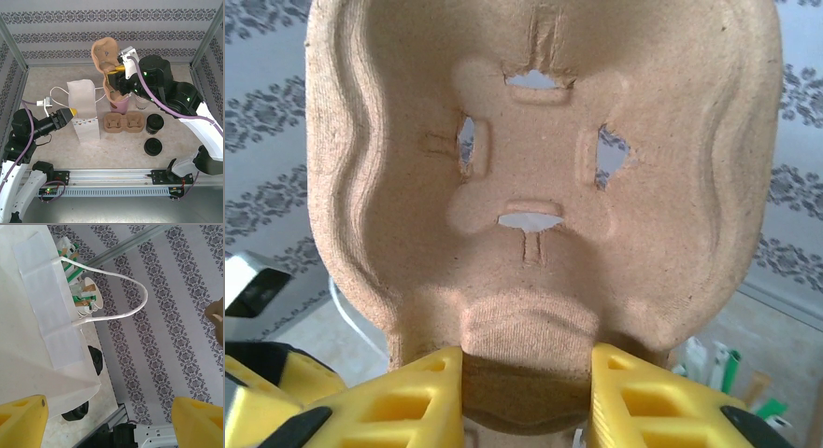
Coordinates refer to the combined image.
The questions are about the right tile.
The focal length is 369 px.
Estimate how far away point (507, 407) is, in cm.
8.9
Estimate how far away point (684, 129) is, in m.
0.089
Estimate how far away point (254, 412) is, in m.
0.201
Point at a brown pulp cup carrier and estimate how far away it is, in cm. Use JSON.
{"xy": [542, 140], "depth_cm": 11.6}
